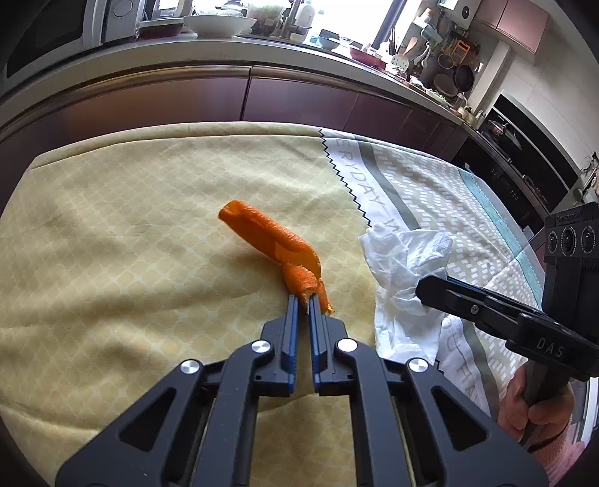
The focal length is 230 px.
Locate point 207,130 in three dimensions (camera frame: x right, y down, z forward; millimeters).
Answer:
(-98, -116, 205)

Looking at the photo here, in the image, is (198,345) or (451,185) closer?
(198,345)

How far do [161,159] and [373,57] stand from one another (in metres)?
1.14

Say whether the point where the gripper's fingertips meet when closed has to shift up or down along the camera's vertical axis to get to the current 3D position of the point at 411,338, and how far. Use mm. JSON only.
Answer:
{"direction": "down", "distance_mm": 23}

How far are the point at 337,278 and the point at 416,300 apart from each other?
0.179ft

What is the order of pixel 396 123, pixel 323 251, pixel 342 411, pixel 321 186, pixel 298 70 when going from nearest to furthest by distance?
pixel 342 411, pixel 323 251, pixel 321 186, pixel 298 70, pixel 396 123

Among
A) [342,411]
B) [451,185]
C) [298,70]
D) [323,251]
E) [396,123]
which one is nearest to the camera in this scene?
[342,411]

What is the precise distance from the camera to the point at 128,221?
125mm

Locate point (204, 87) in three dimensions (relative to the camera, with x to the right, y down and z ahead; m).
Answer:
(-0.186, -0.298, 0.341)

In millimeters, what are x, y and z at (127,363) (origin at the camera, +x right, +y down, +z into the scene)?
(-88, 61, 80)

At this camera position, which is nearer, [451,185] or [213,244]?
[213,244]

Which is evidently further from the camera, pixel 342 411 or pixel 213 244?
pixel 213 244

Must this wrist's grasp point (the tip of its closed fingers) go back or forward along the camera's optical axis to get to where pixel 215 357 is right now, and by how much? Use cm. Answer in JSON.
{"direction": "back", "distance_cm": 3.1}

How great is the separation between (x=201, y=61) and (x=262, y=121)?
213 millimetres

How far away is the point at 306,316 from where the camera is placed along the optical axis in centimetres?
12.7

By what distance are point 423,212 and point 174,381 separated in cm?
28.0

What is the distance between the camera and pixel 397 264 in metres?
0.14

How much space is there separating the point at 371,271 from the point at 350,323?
0.04 metres

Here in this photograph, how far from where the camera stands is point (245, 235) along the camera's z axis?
13.6 cm

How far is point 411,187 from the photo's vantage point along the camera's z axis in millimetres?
276

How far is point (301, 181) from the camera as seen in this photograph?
20.6 centimetres

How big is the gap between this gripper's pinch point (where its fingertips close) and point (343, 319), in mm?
30

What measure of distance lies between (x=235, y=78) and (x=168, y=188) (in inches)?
13.99

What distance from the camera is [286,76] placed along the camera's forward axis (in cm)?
41.6

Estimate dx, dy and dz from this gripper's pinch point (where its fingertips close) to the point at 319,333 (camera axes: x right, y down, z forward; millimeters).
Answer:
(8, 3, -40)

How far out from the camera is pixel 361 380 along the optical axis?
6.1 cm

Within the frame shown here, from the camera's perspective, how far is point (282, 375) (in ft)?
0.23
